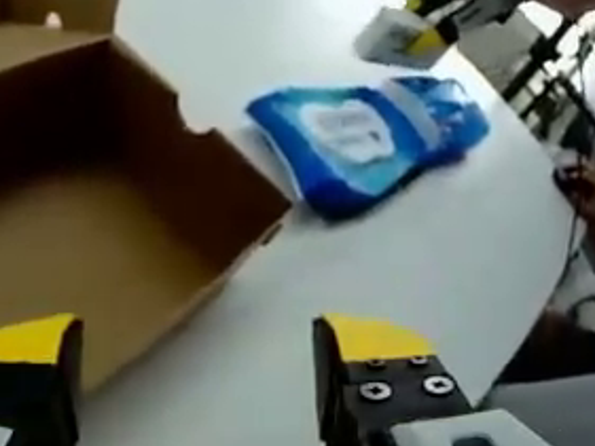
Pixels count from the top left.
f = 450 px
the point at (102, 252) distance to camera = 25.5 cm
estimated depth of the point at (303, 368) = 28.7 cm
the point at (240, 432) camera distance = 24.4 cm
